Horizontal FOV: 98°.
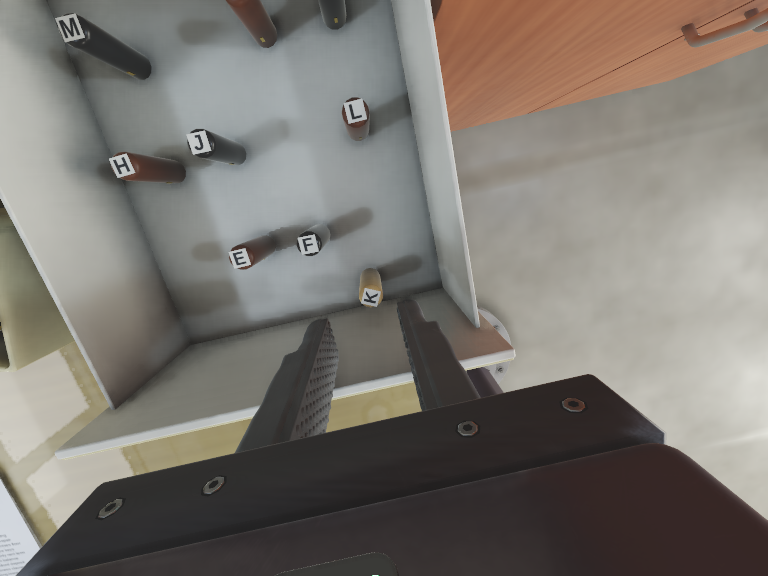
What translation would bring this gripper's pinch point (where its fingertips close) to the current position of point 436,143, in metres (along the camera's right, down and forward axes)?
(0.042, -0.113, 0.024)

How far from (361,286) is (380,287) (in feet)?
0.047

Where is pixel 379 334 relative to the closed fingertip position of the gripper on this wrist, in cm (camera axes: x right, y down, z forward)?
(0.6, 1.0, 5.6)

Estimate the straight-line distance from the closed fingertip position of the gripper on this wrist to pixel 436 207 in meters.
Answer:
0.120

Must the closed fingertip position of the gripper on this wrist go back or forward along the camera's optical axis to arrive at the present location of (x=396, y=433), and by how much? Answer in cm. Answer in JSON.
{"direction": "back", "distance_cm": 11.6}

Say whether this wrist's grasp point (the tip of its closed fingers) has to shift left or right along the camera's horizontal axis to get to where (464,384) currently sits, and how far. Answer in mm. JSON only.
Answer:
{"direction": "right", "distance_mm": 32}

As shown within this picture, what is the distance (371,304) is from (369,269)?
0.184 ft

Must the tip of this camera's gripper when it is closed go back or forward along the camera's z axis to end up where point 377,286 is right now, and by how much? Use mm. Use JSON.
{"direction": "forward", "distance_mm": 62}

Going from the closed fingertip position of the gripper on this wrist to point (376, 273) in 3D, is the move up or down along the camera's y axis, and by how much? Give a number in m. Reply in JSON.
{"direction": "up", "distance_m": 0.035}

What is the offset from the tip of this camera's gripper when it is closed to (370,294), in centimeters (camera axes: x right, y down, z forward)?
(-0.1, -1.8, 5.9)

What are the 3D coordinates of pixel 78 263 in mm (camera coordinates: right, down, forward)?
(-197, -16, 215)

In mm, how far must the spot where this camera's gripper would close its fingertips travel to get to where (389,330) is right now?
60

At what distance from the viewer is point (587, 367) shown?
120.7 cm

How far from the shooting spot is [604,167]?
1021 mm

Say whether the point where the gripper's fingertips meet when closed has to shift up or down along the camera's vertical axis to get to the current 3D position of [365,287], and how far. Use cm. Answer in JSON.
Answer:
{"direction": "up", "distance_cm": 2.3}

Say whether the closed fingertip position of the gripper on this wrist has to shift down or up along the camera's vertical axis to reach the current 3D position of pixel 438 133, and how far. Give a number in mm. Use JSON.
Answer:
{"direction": "up", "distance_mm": 114}

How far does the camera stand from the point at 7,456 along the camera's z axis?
35.1 cm

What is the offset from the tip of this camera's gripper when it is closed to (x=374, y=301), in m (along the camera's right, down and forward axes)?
(0.002, -0.013, 0.061)

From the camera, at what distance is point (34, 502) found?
14.48 inches

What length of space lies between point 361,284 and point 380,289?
1.9 centimetres
